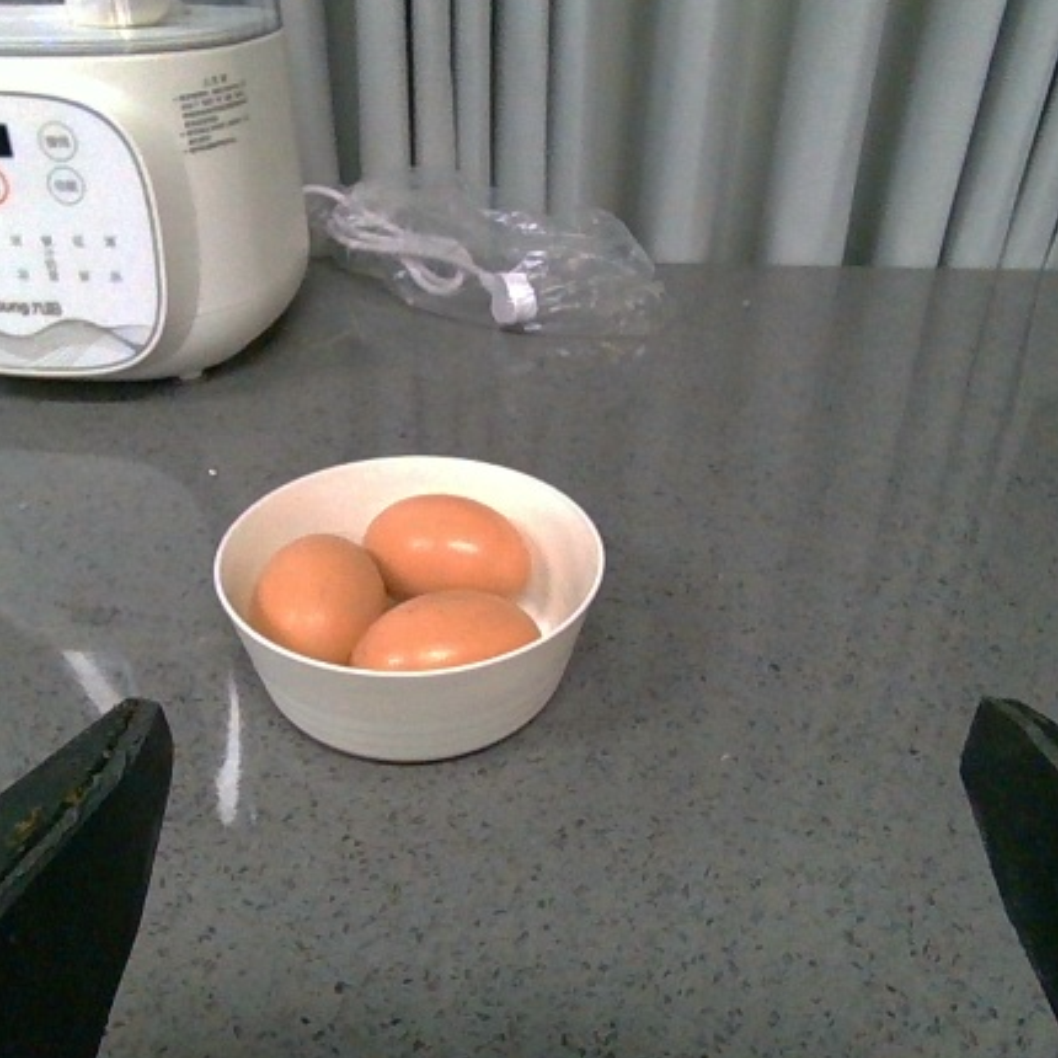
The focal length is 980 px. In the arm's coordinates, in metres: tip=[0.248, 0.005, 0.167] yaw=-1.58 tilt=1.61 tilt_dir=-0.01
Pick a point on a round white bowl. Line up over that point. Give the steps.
Round white bowl: pixel (412, 697)
Going straight down, the gripper lands: below the image
Offset right in the image ~ -0.026 m
Offset up in the image ~ 0.132 m
Image right, in the arm's axes = (cos(yaw), sin(yaw)) = (cos(-1.58), sin(-1.58)) = (-0.009, -1.000)
Image up, in the arm's axes = (-sin(yaw), cos(yaw)) = (1.000, -0.009)
Move = offset right * image right + offset up * image up = -0.026 * (-0.009, -1.000) + 0.132 * (1.000, -0.009) = (0.132, 0.025) m
Target = tip + move = (0.248, 0.005) + (0.132, 0.025) = (0.380, 0.030) m
Length of the move = sqrt(0.132**2 + 0.025**2) = 0.134 m
Lined up before the move (within 0.02 m)? 0.134 >= 0.02, so no
